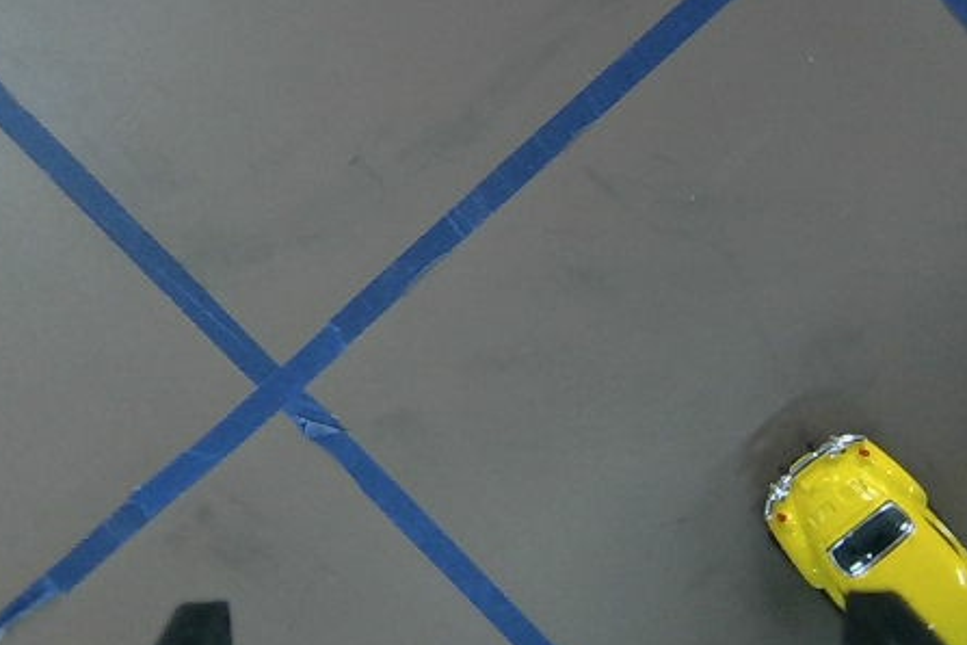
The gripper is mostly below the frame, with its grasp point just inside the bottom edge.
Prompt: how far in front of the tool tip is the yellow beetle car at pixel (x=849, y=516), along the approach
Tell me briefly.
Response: Approximately 14.6 cm.

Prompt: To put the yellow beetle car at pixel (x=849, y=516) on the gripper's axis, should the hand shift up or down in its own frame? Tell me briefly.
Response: The gripper should go down.

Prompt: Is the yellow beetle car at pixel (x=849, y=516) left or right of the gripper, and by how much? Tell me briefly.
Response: My estimate is 10.8 cm to the right.

